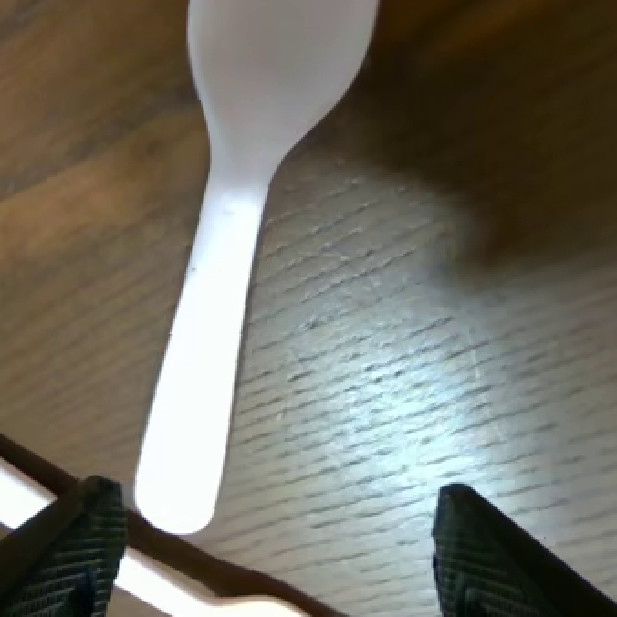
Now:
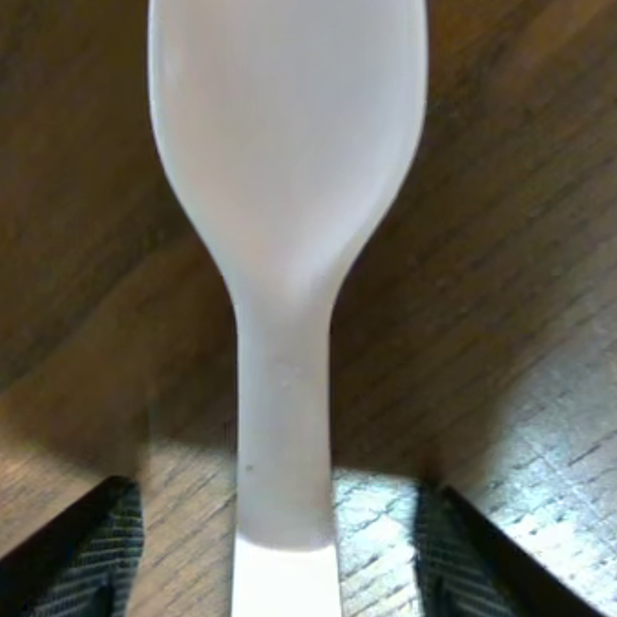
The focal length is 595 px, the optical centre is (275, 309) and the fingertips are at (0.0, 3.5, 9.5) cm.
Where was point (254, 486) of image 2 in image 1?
[196, 284]
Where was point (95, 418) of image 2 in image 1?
[97, 221]
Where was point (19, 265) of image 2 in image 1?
[74, 93]
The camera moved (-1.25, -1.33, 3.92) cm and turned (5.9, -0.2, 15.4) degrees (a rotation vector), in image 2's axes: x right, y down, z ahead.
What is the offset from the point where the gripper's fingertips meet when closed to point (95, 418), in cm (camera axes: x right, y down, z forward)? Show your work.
Same point in image 1: (97, 221)
Lens distortion: small
Without the rotation = (97, 221) rotated by (-5.9, 0.2, -15.4) degrees = (92, 332)
Shift in y = 332 − 418 = -86 px
Pixels from centre = 332 − 309 = 23 px
Depth = (focal length × move down − pixels from centre × move ahead) ÷ shift = (595 × (-1.33) − 23 × 3.92) ÷ (-86) = (-791.35 − 90.16) ÷ (-86) = -881.51 ÷ (-86) = 10.3 cm
Right of the camera = (x − centre x) × depth ÷ focal length = (95 − 275) × 10.3 ÷ 595 = -3.1 cm
Down from the camera = (y − centre y) × depth ÷ focal length = (418 − 309) × 10.3 ÷ 595 = 1.9 cm
From the fingertips = (right, down, depth) − fingertips = (-3.1, 1.9, 10.3) − (0.0, 3.5, 9.5) = (-3.1, -1.6, 0.8) cm
Would closing now pinch that exact spot? maybe
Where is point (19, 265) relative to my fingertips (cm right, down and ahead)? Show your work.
Same point in image 1: (74, 93)
Lens distortion: small
Without the rotation = (74, 93) rotated by (-5.9, 0.2, -15.4) degrees = (41, 218)
Shift in y = 218 − 265 = -47 px
Pixels from centre = 218 − 309 = -91 px
Depth = (focal length × move down − pixels from centre × move ahead) ÷ shift = (595 × (-1.33) − (-91) × 3.92) ÷ (-47) = (-791.35 − (-356.72)) ÷ (-47) = -434.63 ÷ (-47) = 9.2 cm
Right of the camera = (x − centre x) × depth ÷ focal length = (19 − 275) × 9.2 ÷ 595 = -4.0 cm
Down from the camera = (y − centre y) × depth ÷ focal length = (265 − 309) × 9.2 ÷ 595 = -0.7 cm
From the fingertips = (right, down, depth) − fingertips = (-4.0, -0.7, 9.2) − (0.0, 3.5, 9.5) = (-4.0, -4.2, -0.3) cm
Would closing now pinch that exact spot? no
